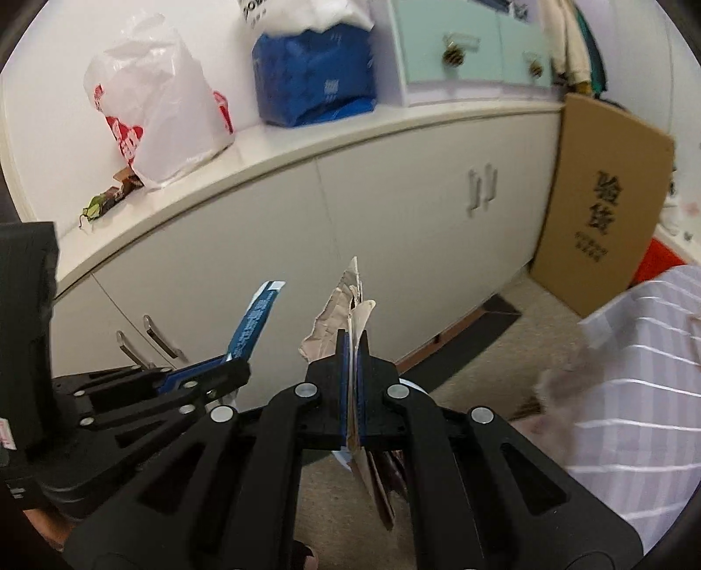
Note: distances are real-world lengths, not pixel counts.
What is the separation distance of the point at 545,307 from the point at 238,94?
4.468 feet

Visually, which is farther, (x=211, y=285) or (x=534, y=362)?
(x=534, y=362)

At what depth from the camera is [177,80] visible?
28.8 centimetres

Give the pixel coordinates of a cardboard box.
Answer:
(609, 211)

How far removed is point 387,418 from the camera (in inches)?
2.75

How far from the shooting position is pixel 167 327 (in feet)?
1.214

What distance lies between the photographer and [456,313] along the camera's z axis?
2.907 feet

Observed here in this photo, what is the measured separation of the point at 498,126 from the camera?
1.647ft

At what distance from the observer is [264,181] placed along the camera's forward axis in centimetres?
34.0

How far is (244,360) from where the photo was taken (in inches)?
6.12

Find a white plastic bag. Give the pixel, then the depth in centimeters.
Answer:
(154, 101), 29.7 centimeters

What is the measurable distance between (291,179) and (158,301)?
27.7cm

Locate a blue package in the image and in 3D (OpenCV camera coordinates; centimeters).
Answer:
(313, 75), at (-7.2, -37.0, 41.1)

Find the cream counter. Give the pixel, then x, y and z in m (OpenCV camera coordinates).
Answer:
(272, 162), at (-0.107, -0.145, 0.332)

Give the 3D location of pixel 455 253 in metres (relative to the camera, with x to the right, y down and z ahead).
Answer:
(0.273, -0.045, 0.675)

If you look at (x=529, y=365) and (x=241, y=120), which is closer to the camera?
(x=241, y=120)

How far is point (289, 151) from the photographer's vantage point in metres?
0.336

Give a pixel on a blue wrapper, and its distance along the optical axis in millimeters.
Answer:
[254,325], 172 millimeters

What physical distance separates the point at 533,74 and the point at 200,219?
1.023m

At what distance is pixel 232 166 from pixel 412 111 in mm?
349

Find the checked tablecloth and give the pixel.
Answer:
(649, 377)

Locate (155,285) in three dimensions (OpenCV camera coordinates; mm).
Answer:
(-293, 22, 325)
